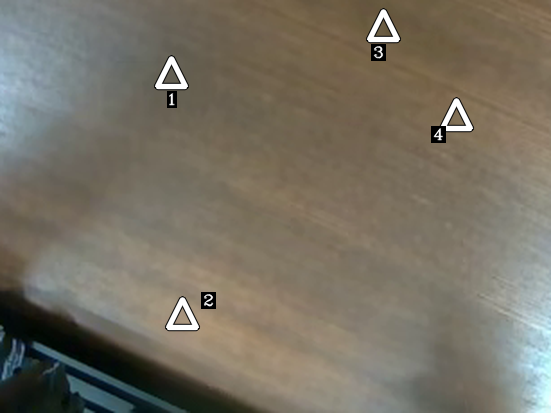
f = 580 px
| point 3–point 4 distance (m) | 0.063 |
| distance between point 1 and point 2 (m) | 0.157 |
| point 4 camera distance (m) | 0.311 |
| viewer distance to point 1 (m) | 0.352 |
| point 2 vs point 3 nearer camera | point 3 |
